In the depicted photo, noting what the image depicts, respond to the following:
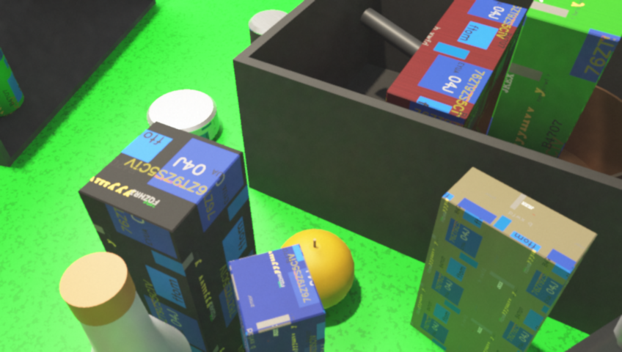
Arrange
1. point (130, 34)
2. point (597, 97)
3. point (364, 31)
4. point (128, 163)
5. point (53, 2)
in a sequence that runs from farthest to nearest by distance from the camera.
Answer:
point (53, 2) → point (130, 34) → point (364, 31) → point (597, 97) → point (128, 163)

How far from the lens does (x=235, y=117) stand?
2.269 feet

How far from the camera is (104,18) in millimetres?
860

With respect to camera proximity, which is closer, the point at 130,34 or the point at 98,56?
the point at 98,56

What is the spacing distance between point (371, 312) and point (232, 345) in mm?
136

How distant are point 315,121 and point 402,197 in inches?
4.16

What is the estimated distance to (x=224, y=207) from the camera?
1.092 feet

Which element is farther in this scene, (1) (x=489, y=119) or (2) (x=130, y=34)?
(2) (x=130, y=34)

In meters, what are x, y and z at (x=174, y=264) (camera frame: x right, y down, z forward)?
(-0.081, 0.052, 0.313)

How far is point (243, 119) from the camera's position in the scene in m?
0.529

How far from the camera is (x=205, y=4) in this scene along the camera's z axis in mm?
907

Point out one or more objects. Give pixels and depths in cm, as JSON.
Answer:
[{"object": "can", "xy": [186, 112], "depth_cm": 64.4}, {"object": "box", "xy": [178, 229], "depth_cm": 29.2}]

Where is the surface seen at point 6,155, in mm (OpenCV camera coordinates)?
(-357, -24, 622)

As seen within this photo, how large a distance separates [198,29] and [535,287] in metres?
0.676

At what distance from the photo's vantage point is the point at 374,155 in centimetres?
46.8

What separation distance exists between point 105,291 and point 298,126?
0.934 ft

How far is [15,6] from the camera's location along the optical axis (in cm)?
88.9

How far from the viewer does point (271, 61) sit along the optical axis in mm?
526
